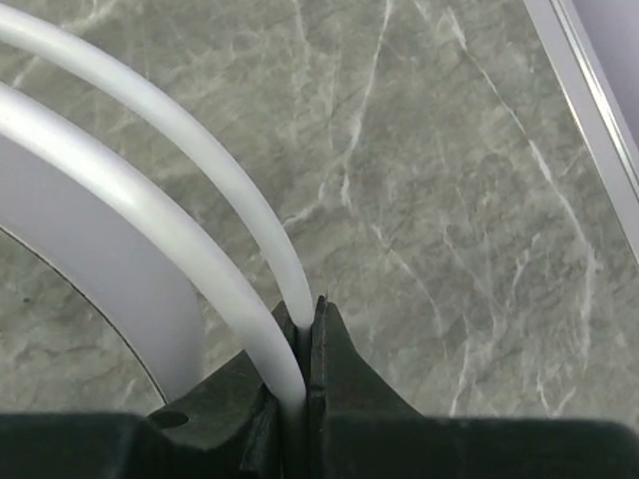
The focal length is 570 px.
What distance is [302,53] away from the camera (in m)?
0.375

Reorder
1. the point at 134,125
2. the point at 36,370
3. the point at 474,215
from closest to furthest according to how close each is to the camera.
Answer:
the point at 36,370, the point at 134,125, the point at 474,215

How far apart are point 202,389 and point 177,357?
3.3 cm

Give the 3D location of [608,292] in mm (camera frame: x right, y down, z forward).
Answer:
(204, 38, 394)

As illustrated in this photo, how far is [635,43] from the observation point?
0.422 metres

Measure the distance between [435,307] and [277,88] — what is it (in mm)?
176

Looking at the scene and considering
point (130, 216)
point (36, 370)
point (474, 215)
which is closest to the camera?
point (130, 216)

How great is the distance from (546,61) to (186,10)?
0.835ft

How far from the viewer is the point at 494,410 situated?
369mm

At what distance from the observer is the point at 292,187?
0.363m

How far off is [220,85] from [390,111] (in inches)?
4.45

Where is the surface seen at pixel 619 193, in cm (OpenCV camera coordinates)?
(22.1, -3.4, 41.2)

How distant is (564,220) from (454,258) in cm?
8.8

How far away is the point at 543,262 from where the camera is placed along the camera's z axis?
38.8 centimetres

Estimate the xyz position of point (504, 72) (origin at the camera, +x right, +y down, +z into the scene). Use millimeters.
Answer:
(131, -119, 401)

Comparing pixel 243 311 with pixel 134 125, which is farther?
pixel 134 125

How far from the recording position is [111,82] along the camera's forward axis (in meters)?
0.103

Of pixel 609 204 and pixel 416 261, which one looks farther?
pixel 609 204

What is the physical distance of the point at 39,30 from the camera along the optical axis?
0.101m

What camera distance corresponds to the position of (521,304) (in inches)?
15.03

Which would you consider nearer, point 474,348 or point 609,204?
point 474,348

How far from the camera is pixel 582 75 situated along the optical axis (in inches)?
16.66

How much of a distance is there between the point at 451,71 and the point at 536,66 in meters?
0.067
